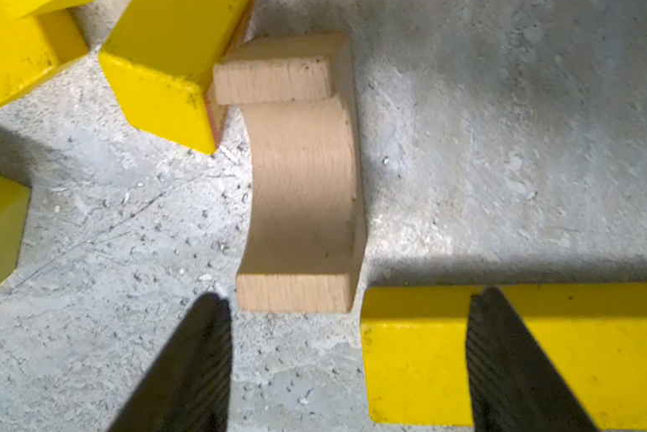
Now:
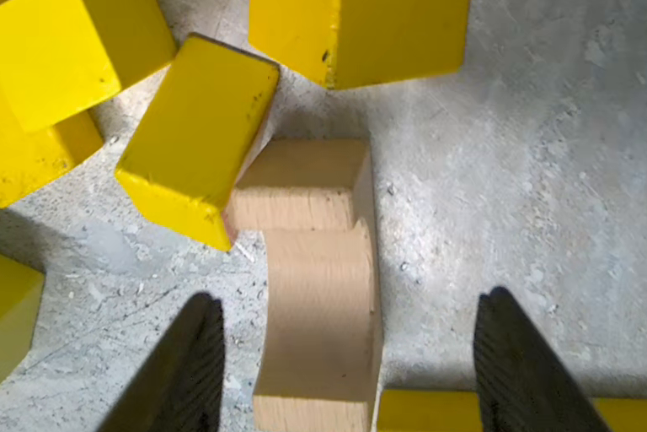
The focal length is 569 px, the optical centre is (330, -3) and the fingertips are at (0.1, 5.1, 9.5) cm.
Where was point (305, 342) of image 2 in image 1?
[288, 227]
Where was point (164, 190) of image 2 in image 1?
[147, 71]
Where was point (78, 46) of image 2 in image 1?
out of view
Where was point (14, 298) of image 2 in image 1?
[0, 205]
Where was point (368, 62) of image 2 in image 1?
out of view
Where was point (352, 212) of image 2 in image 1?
[330, 82]
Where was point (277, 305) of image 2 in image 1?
[261, 196]
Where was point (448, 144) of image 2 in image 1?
[427, 35]
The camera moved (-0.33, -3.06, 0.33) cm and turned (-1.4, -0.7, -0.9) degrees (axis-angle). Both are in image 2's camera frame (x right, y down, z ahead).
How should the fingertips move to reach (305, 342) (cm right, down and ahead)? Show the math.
In image 1: (288, 227)
Lens distortion: small
With the camera's turn undone = (288, 227) rotated by (1.4, 0.7, 0.9) degrees = (292, 210)
Disparity in y = 210 − 342 = -132 px
Pixels from centre = 210 − (-3) = 213 px
Depth = (focal length × move down − pixels from centre × move ahead) ÷ disparity = (569 × (-3.06) − 213 × 0.33) ÷ (-132) = (-1741.14 − 70.29) ÷ (-132) = -1811.43 ÷ (-132) = 13.7 cm
Right of the camera ≈ -0.6 cm
Down from the camera ≈ 7.8 cm
Offset = (right, down, depth) − fingertips = (-0.6, 7.8, 13.7) − (0.1, 5.1, 9.5) = (-0.7, 2.7, 4.2) cm
Between the fingers? no
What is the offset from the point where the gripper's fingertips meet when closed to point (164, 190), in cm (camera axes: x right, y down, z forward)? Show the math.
In image 1: (147, 71)
Lens distortion: small
With the camera's turn undone = (147, 71) rotated by (1.4, 0.7, 0.9) degrees = (154, 54)
Disparity in y = 54 − 190 = -136 px
Pixels from centre = 54 − (-3) = 57 px
Depth = (focal length × move down − pixels from centre × move ahead) ÷ disparity = (569 × (-3.06) − 57 × 0.33) ÷ (-136) = (-1741.14 − 18.81) ÷ (-136) = -1759.95 ÷ (-136) = 12.9 cm
Right of the camera ≈ -3.8 cm
Down from the camera ≈ 4.1 cm
Offset = (right, down, depth) − fingertips = (-3.8, 4.1, 12.9) − (0.1, 5.1, 9.5) = (-3.9, -1.0, 3.4) cm
Between the fingers? no
